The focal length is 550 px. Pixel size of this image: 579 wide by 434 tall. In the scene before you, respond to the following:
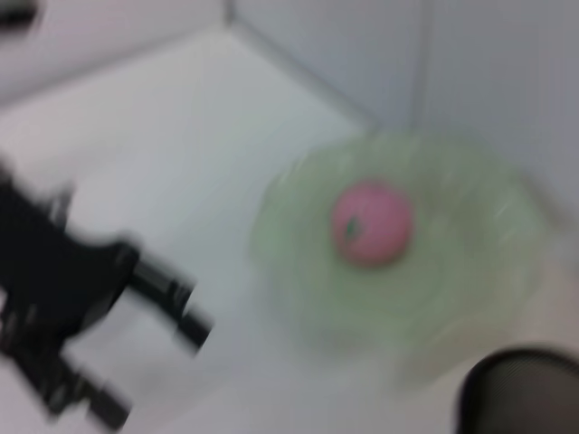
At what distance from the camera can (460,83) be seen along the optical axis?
0.472 metres

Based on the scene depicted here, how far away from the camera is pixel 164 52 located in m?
0.741

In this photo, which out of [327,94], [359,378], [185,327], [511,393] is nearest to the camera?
[511,393]

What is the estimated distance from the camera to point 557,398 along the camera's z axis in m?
0.284

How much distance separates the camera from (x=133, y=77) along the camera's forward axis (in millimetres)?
705

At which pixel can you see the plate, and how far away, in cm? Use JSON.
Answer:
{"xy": [469, 235], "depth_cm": 45.0}

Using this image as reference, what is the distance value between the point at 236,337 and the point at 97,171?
0.877 feet

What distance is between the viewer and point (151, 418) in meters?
0.380

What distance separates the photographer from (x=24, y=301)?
0.942ft

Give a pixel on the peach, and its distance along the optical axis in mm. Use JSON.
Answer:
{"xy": [371, 223], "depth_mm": 427}

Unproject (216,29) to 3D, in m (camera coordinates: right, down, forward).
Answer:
(-0.111, -0.266, 0.774)

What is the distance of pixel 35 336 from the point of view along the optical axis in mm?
287

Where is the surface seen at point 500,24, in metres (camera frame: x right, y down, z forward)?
(0.152, -0.144, 0.410)

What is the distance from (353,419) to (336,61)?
0.412 m

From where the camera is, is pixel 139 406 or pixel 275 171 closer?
pixel 139 406

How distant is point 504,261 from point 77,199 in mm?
402

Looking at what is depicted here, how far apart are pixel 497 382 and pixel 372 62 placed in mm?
380

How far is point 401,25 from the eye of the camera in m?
0.507

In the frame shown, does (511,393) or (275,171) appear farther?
(275,171)
